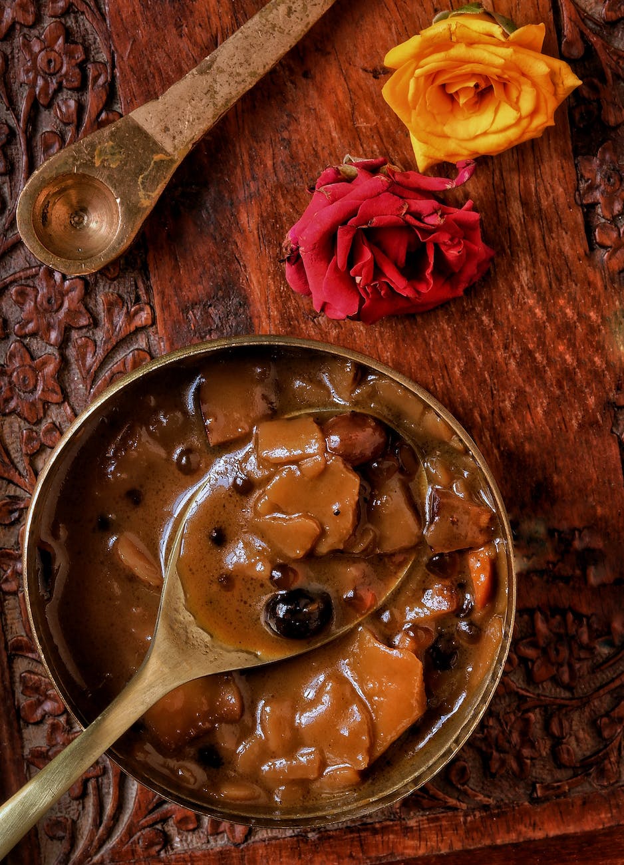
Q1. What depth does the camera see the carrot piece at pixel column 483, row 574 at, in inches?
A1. 12.0 in.

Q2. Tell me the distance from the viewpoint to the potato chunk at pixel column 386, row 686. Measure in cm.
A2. 30.0 cm.

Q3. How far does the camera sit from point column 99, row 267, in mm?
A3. 327 mm.

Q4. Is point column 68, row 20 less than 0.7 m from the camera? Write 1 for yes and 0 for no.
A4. 1

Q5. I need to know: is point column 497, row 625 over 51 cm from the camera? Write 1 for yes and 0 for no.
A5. 0

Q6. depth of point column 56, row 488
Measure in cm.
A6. 30.3 cm.

